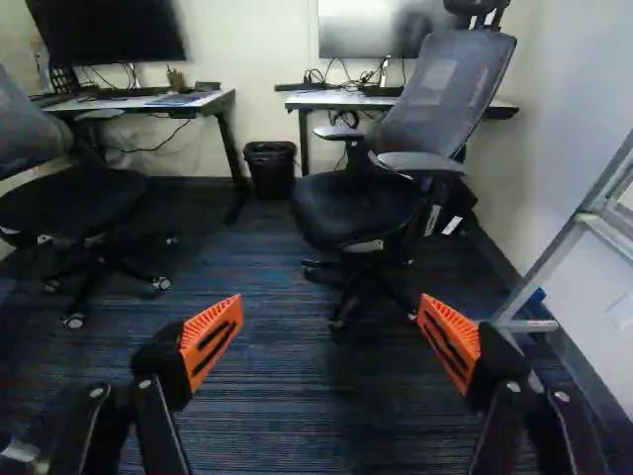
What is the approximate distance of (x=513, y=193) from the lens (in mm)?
1267

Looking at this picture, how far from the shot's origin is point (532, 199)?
1153 mm

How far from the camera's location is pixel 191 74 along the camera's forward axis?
1581 mm

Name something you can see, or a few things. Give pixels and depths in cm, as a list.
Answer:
- desk [321, 102]: 123.1 cm

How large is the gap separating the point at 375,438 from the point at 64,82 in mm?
2731

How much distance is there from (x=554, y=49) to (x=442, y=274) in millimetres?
1153

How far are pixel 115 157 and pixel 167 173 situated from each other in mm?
402

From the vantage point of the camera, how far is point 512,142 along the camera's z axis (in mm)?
1271

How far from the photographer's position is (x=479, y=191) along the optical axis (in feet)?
5.103

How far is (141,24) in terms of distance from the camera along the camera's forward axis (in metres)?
1.265

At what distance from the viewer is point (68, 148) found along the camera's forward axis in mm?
1024

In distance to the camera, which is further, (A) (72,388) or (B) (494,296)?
(B) (494,296)

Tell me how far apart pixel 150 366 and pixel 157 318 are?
125.7cm

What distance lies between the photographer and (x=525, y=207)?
1.193m

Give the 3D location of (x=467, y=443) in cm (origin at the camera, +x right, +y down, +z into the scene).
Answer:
(46.6, 64.2, 75.5)

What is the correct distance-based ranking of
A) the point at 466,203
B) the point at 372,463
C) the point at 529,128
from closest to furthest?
1. the point at 372,463
2. the point at 529,128
3. the point at 466,203

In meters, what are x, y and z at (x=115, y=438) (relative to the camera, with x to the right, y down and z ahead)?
(-0.091, 0.083, 0.098)

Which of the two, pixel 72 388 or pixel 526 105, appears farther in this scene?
pixel 526 105
